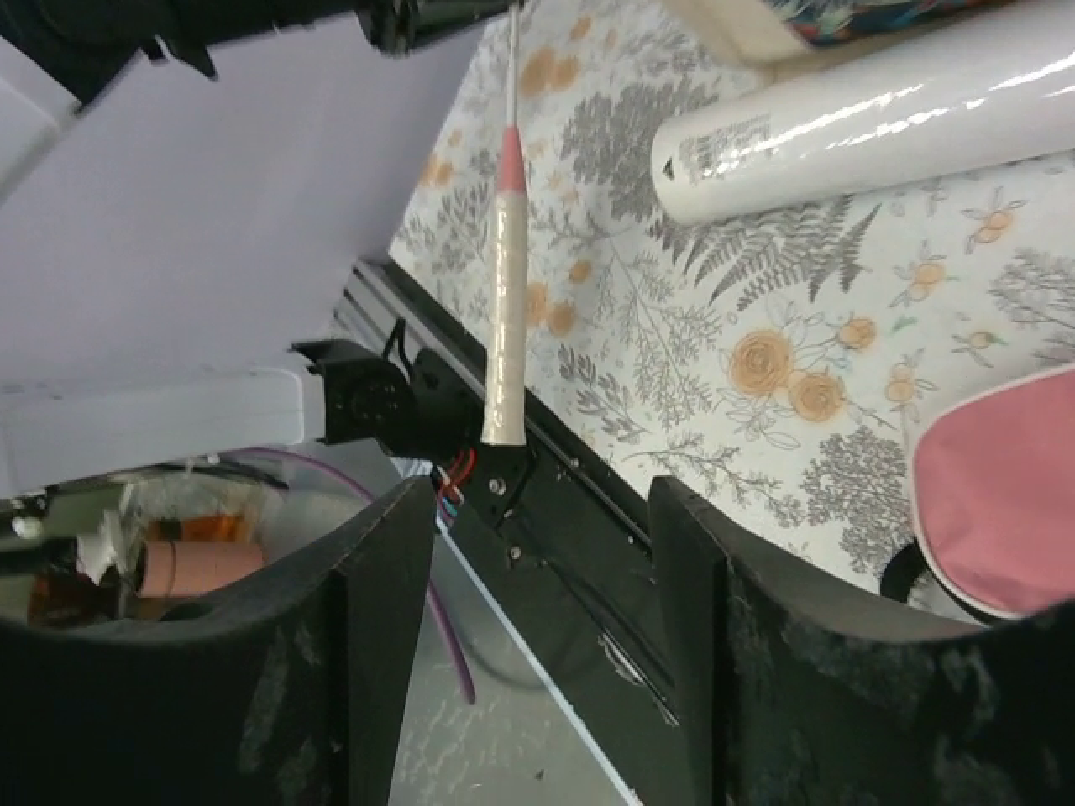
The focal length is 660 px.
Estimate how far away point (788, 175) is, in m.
0.338
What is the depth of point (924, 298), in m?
0.329
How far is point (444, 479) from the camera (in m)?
0.586
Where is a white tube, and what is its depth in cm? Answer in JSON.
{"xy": [968, 96], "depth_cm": 27.7}
